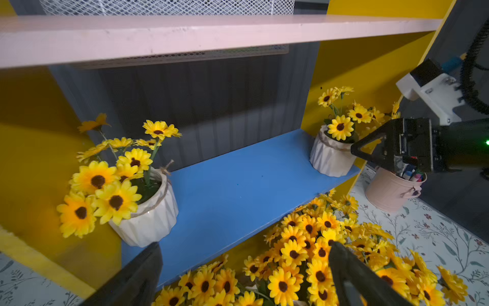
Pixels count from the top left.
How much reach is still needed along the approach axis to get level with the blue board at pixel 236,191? about 21.3 cm
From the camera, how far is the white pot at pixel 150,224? about 24.2 cm
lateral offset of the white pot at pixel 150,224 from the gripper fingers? 13.3 cm to the left
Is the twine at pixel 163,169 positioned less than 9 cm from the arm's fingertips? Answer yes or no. no
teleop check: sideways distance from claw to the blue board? 1.5 cm to the left
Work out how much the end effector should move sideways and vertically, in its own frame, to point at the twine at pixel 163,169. 12.3 cm to the left, then 5.2 cm down
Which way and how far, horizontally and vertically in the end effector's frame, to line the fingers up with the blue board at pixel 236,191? 1.5 cm to the left, then 13.4 cm down
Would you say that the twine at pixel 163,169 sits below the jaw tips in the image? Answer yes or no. no
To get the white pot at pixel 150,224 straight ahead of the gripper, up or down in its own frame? down
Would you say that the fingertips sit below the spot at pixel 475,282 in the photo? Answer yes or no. no
